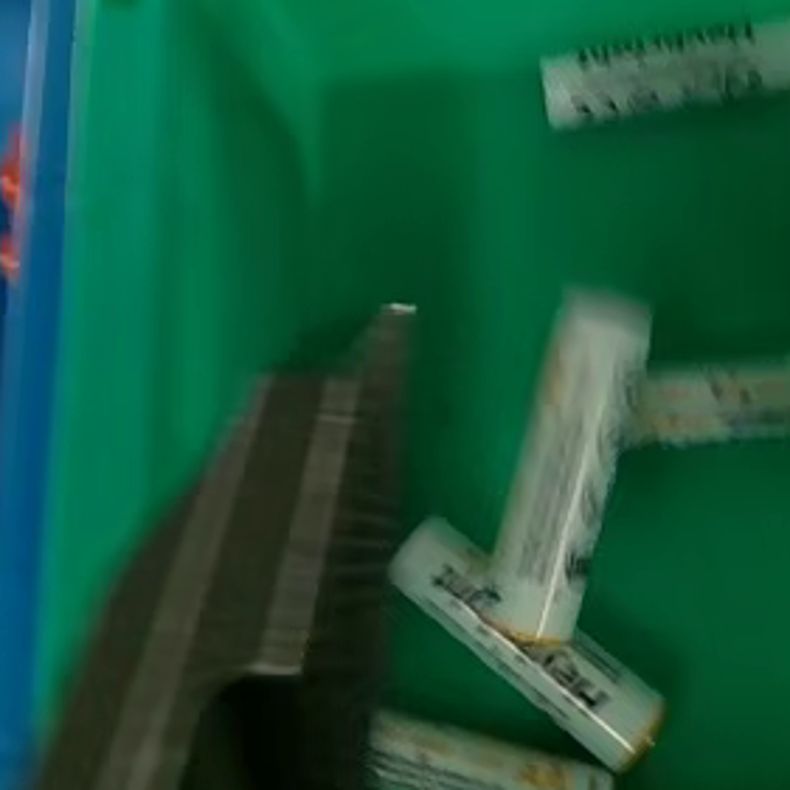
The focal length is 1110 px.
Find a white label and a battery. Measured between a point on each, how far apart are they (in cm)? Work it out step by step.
White label: at (673, 71), depth ≈ 21.6 cm
Battery: at (597, 352), depth ≈ 19.2 cm
Difference in the image plane ≈ 5.6 cm
Depth difference = 21.6 − 19.2 = 2.4 cm
Total distance = √(difference in the image plane² + depth difference²) = √(5.6² + 2.4²) = 6.1 cm
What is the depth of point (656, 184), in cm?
21.4
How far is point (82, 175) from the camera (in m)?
0.15
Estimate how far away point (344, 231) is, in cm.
21.6
